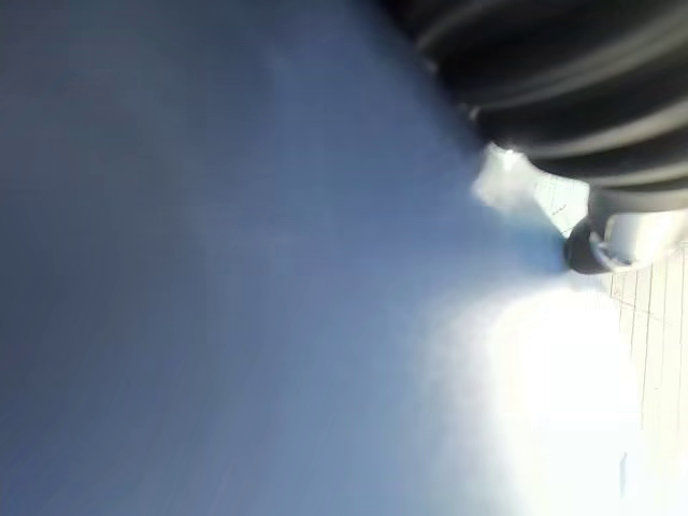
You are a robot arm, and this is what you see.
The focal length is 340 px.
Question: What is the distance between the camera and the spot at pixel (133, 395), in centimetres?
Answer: 5 cm

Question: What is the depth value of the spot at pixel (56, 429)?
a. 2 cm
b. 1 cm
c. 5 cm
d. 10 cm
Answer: c.

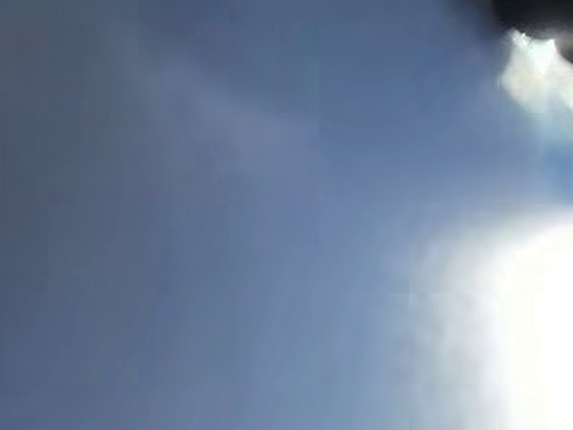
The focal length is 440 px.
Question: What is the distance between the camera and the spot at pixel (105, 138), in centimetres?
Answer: 3 cm

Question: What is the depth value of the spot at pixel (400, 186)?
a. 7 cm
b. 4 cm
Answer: b.

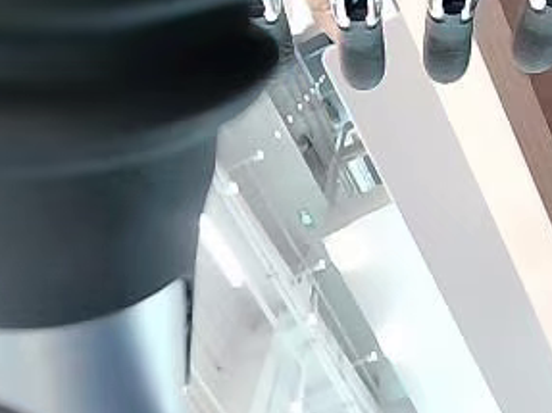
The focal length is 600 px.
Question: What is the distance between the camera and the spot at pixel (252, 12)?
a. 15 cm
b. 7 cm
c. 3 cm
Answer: b.

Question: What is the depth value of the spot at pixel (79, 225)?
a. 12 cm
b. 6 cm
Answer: b.

